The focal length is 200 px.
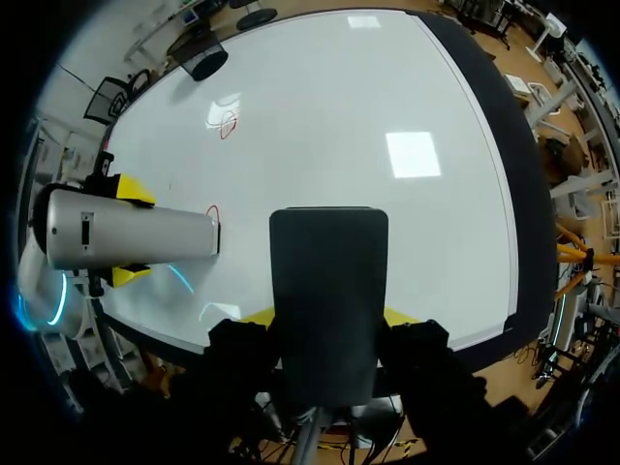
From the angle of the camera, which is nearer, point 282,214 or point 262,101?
point 282,214

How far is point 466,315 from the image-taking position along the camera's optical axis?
171 millimetres

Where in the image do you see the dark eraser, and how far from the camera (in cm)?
(327, 300), 8.0 cm

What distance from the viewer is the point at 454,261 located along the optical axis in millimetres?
178

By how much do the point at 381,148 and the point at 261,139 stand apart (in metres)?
0.137

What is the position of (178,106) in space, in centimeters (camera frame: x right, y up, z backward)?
(-26.7, 23.4, -24.9)

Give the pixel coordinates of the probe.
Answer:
[131,228]

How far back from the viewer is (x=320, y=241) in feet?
0.257

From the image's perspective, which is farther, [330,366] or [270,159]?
[270,159]

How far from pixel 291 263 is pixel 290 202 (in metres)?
0.134

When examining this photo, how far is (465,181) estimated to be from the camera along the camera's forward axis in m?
0.179

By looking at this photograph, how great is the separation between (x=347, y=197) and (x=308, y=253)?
0.423 feet

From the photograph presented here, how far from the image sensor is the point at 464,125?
0.181 metres

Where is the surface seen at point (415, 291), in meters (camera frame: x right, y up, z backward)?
(0.091, -0.057, -0.182)

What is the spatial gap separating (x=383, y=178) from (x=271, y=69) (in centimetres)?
23.4

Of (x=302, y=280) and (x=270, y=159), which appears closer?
(x=302, y=280)

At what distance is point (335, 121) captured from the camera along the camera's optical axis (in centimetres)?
20.3

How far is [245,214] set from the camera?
0.211 m

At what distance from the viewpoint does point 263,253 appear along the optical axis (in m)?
0.206
